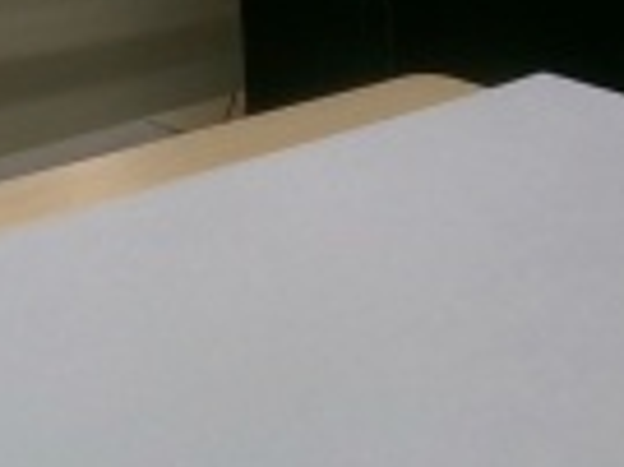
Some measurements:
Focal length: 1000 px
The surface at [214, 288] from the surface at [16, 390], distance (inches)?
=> approx. 3.8 in
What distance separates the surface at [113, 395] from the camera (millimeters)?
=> approx. 324 mm
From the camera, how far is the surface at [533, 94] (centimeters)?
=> approx. 63.2 cm
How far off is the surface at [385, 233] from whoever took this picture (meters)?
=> approx. 0.444 m
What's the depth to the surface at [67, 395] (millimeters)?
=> approx. 323 mm
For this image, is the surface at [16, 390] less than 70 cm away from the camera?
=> yes
